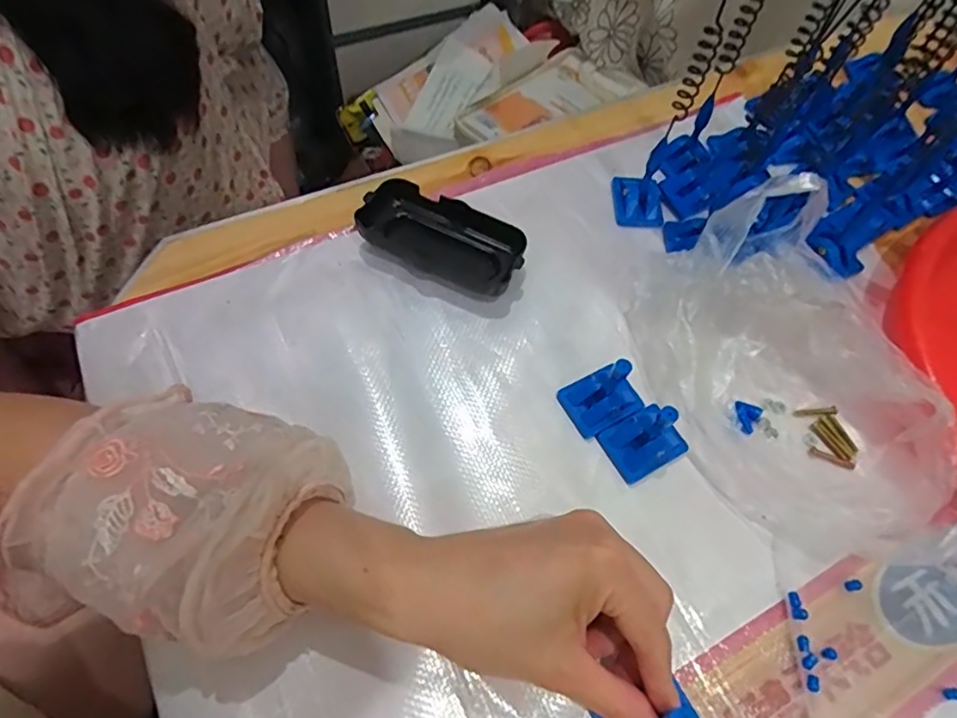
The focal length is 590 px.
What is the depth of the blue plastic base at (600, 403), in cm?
34.1
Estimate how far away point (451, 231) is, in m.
0.382
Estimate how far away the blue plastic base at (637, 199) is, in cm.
42.7
